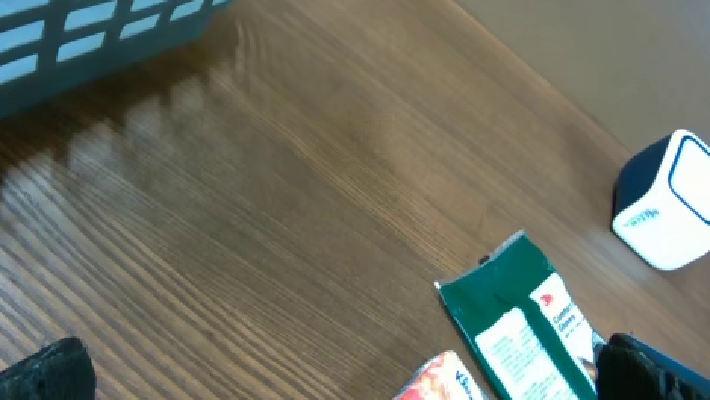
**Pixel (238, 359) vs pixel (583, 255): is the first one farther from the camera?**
no

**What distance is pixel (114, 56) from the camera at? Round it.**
0.29 meters

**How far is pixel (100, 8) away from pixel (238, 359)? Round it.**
0.19 meters

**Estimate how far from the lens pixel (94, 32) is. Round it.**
0.26 meters

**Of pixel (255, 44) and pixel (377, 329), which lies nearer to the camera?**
pixel (377, 329)

